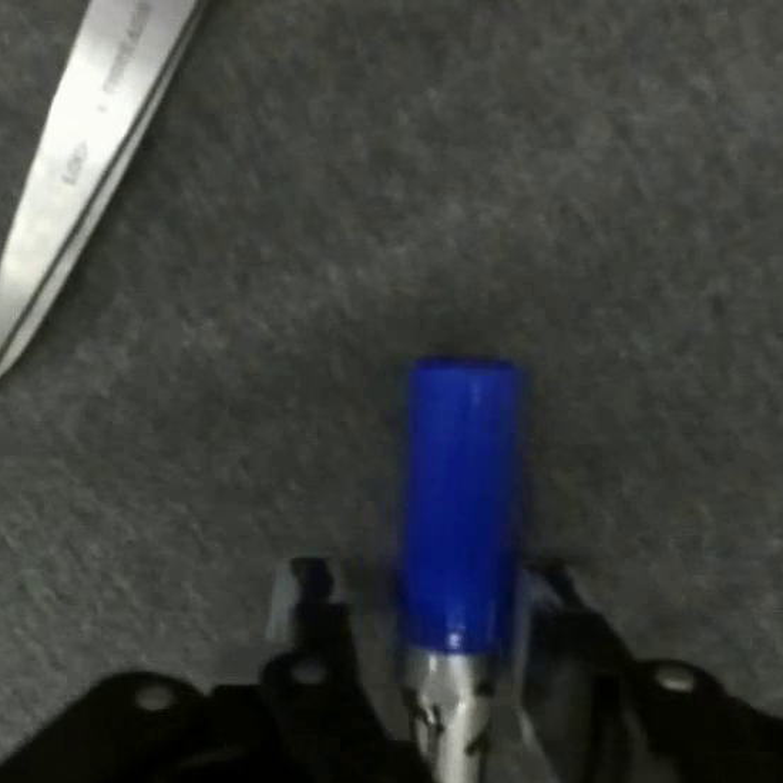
gripper aperture needed for the blue cap? (in cm)
1.7 cm

what length is the blue cap
(in cm)
4.5 cm

distance camera the blue cap
(in cm)
15.4 cm

